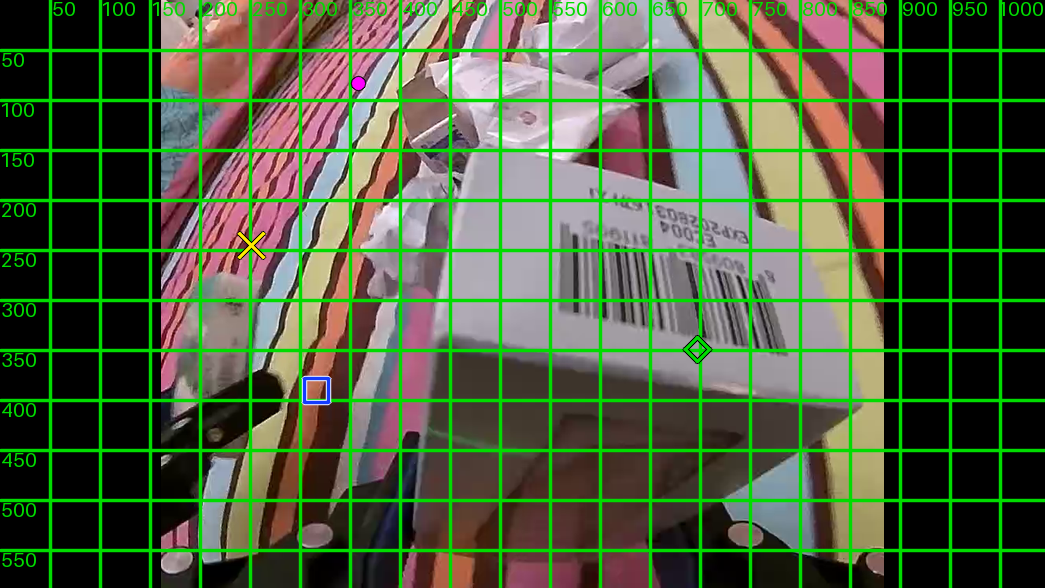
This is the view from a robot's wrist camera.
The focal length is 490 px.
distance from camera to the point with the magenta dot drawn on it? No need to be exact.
18 inches
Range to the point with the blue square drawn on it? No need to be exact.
9 inches
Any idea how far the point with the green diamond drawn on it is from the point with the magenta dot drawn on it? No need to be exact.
21 inches
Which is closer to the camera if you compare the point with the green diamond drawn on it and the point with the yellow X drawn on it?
the point with the green diamond drawn on it
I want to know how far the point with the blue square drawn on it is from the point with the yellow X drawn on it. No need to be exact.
8 inches
